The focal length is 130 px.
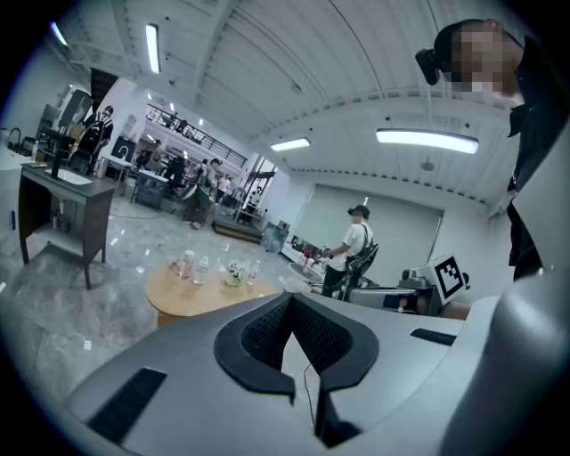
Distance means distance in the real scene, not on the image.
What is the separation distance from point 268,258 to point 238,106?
139.84 inches

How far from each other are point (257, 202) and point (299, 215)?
1.795 m

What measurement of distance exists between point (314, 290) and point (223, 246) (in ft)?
6.642

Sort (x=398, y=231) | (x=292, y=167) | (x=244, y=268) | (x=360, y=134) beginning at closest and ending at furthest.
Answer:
(x=244, y=268)
(x=360, y=134)
(x=398, y=231)
(x=292, y=167)

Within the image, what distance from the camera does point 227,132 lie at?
3031 mm

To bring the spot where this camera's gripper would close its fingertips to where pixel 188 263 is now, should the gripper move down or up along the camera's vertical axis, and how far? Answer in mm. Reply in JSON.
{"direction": "down", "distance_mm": 186}

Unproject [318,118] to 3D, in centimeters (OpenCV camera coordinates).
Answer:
(47.2, -171.9, 176.6)

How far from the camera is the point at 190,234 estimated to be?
2.353 m

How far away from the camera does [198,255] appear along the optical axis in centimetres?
187.0

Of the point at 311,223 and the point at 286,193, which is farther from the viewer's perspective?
the point at 286,193

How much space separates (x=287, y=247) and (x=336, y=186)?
226.1 centimetres

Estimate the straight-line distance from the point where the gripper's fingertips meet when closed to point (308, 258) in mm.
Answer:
3558

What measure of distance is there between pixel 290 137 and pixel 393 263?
11.507 ft

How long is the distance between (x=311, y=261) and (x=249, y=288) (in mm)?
2637

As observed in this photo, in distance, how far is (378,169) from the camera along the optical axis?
7.943 ft

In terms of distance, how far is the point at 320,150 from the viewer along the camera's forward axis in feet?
9.242

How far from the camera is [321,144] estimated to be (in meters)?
2.570

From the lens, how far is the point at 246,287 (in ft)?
3.387

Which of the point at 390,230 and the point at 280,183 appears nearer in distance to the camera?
the point at 390,230

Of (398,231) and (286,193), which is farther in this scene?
(286,193)

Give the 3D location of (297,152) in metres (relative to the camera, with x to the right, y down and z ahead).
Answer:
(0.232, -1.988, 3.347)

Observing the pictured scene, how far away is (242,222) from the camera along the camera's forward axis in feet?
15.686

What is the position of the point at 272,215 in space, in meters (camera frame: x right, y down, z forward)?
(-0.541, -0.388, 4.728)

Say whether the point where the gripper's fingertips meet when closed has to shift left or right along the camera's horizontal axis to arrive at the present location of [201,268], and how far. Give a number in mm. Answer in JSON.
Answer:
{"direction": "left", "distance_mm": 559}

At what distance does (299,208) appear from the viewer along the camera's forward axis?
4.120m

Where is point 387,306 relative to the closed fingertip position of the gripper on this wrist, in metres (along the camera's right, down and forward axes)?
(0.139, 0.065, 0.047)

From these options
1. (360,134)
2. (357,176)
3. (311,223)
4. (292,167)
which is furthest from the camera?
(292,167)
